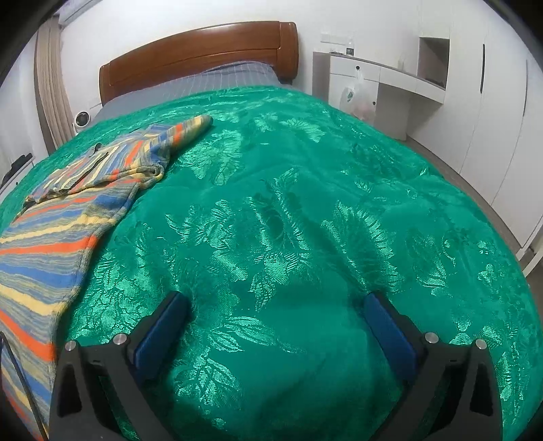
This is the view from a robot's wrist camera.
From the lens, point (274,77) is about 1.121 meters away.
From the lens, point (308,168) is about 0.164 meters away.
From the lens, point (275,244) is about 0.113 meters away.
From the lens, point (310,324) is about 0.083 meters away.
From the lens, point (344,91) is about 1.136 meters away.
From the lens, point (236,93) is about 0.555 meters away.
